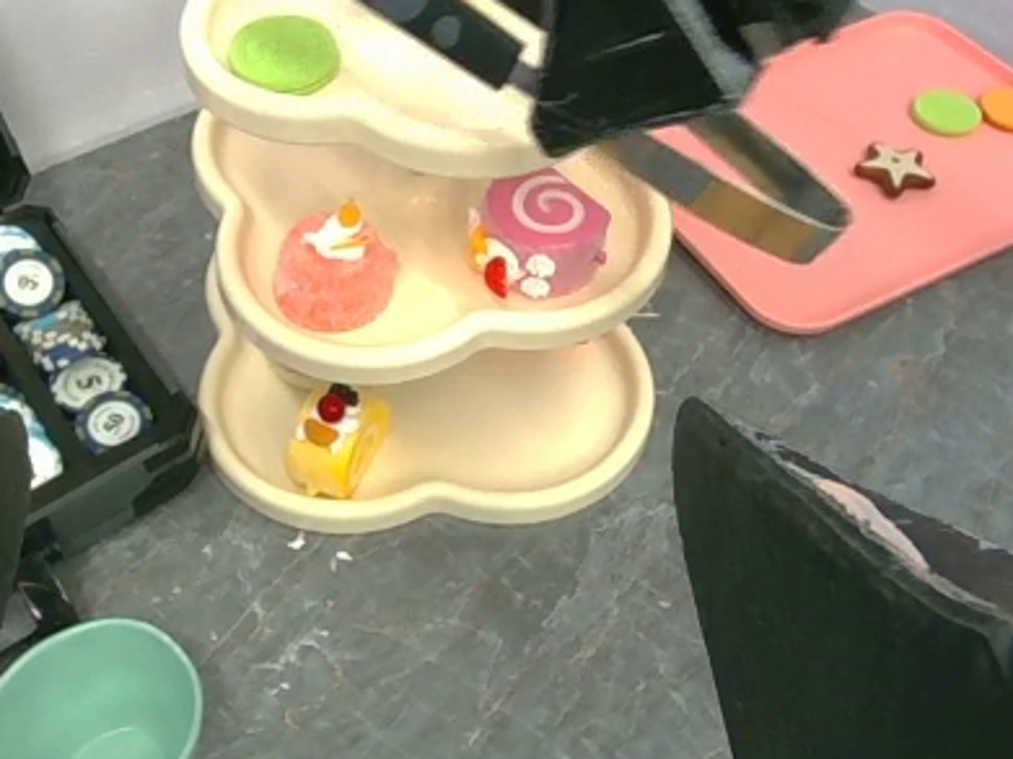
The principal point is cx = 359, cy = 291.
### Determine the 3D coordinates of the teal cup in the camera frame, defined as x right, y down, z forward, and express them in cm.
(-12.3, 19.4, 50.0)

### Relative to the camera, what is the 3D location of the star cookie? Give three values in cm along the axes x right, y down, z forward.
(34.8, -8.4, 73.0)

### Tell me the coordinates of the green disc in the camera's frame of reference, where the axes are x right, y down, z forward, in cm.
(-3.0, -9.2, 44.5)

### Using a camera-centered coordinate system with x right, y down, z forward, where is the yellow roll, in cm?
(-1.3, 7.2, 55.8)

